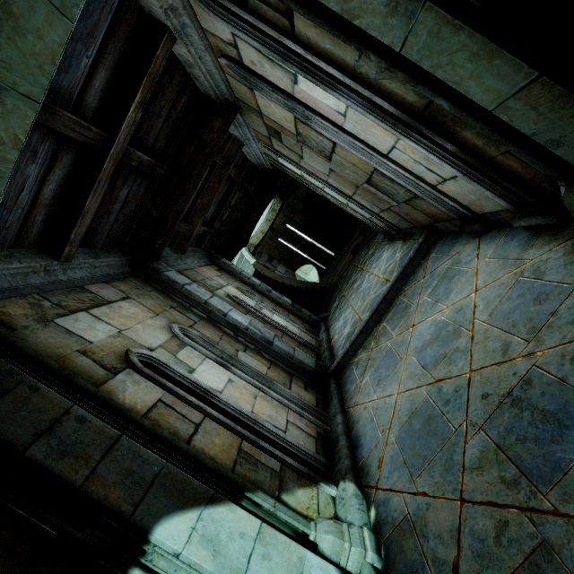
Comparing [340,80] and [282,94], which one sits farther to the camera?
[282,94]

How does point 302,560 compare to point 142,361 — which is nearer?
point 302,560

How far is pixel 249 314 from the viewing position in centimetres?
625

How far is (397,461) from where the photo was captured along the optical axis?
2523 mm

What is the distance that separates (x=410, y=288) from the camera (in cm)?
444

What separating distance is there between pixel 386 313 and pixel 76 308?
4.27 metres

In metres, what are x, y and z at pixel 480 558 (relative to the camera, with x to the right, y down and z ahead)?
(1.04, 1.45, 1.54)

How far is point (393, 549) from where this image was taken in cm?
206

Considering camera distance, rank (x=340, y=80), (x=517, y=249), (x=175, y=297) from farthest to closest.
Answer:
(x=175, y=297) → (x=517, y=249) → (x=340, y=80)

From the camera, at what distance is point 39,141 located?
2.76 m

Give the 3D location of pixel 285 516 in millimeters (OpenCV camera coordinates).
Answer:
(-10, 1723, 2158)

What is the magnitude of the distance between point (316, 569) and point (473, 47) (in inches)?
123

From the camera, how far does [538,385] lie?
5.86ft

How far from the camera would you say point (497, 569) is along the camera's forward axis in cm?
145

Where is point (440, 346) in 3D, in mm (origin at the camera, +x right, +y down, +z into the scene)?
(1558, 604, 2906)

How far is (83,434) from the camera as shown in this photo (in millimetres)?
1845

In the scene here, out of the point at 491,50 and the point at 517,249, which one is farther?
the point at 517,249

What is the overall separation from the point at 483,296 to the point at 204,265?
651cm

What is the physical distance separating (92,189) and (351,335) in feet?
15.7

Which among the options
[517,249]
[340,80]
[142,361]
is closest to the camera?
[340,80]

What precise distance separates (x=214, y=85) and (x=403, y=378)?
15.1ft

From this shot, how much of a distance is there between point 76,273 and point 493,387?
4.56 metres

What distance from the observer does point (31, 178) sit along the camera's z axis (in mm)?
2887
